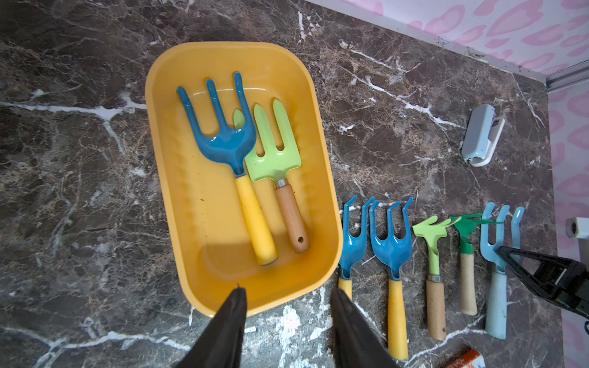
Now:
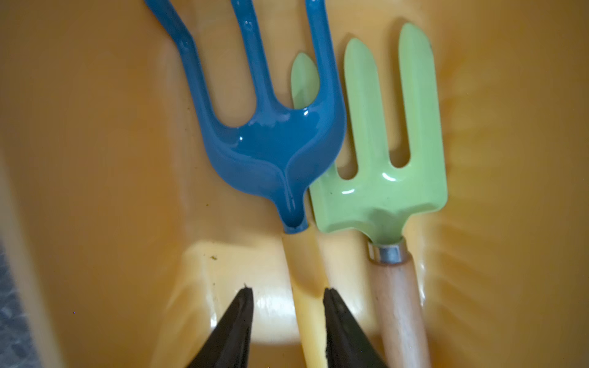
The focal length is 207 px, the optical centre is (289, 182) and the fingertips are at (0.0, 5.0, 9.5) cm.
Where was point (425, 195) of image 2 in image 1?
[293, 161]
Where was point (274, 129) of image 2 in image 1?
[227, 137]
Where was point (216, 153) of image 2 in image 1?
[202, 147]
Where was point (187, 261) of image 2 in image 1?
[189, 200]
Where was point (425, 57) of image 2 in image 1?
[283, 110]
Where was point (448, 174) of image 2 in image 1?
[299, 151]
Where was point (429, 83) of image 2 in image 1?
[285, 119]
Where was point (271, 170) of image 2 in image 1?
[228, 153]
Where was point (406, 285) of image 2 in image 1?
[288, 193]
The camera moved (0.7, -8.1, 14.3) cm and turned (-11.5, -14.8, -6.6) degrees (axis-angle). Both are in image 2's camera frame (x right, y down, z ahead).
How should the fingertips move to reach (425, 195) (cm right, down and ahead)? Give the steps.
In image 1: (293, 161)
Lens distortion: small
Without the rotation = (293, 161) rotated by (11.5, 14.8, 6.6) degrees = (355, 119)
Disparity in y = 119 − 195 = -76 px
Pixels from centre = 119 − 182 = -63 px
Depth = (focal length × move down − pixels from centre × move ahead) / disparity = (207 × (-8.1) − (-63) × 14.3) / (-76) = (-1676.7 − (-900.9)) / (-76) = -775.8 / (-76) = 10.2 cm
Right of the camera = (x − centre x) × depth / focal length = (425 − 289) × 10.2 / 207 = 6.7 cm
Down from the camera = (y − centre y) × depth / focal length = (195 − 182) × 10.2 / 207 = 0.6 cm
From the fingertips = (right, down, depth) − fingertips = (6.7, 0.6, 10.2) − (0.0, 5.0, 9.5) = (6.7, -4.4, 0.7) cm
Is that point where the fingertips would close? no
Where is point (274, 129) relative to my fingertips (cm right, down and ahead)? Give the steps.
In image 1: (227, 137)
Lens distortion: small, but non-square pixels can throw off triangulation
Depth by eye ≈ 10.3 cm
Right of the camera = (x − centre x) × depth / focal length = (274 − 289) × 10.3 / 207 = -0.7 cm
Down from the camera = (y − centre y) × depth / focal length = (129 − 182) × 10.3 / 207 = -2.6 cm
From the fingertips = (right, down, depth) − fingertips = (-0.7, -2.6, 10.3) − (0.0, 5.0, 9.5) = (-0.7, -7.6, 0.8) cm
Is that point where the fingertips would close? no
